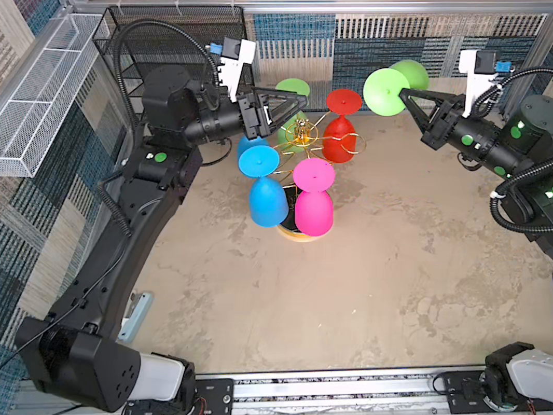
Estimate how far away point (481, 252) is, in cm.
94.0
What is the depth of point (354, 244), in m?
0.95
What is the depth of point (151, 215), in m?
0.48
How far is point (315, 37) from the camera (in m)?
1.06
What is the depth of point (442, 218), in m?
0.99
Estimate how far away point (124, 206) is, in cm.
47.9
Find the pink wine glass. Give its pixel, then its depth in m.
(313, 213), 0.773 m
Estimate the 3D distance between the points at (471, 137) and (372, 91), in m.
0.17
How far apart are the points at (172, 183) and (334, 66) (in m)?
0.75
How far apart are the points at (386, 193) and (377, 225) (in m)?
0.10
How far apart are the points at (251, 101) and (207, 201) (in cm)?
52.8
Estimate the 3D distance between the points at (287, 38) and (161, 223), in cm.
70.6
